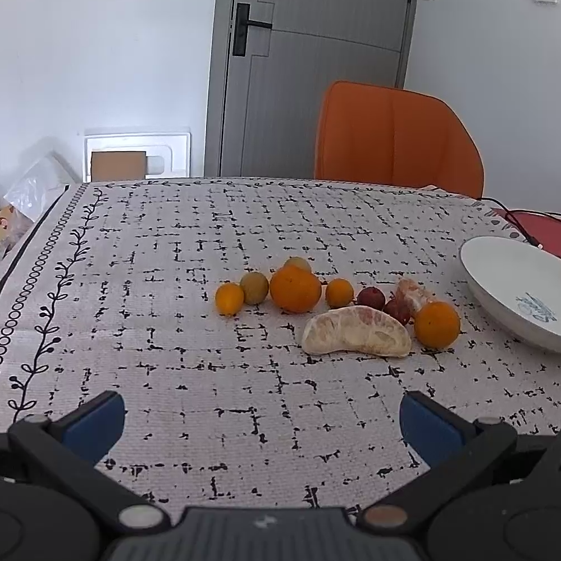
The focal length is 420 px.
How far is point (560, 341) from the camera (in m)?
0.295
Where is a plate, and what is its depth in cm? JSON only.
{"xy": [528, 289], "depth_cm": 41.9}
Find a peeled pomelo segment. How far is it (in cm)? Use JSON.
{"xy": [366, 329], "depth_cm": 31.8}
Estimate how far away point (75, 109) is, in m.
1.529
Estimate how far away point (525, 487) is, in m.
0.059
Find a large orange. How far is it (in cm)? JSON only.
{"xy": [295, 289], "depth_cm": 33.4}
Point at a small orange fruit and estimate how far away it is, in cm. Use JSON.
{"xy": [438, 324], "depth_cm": 31.4}
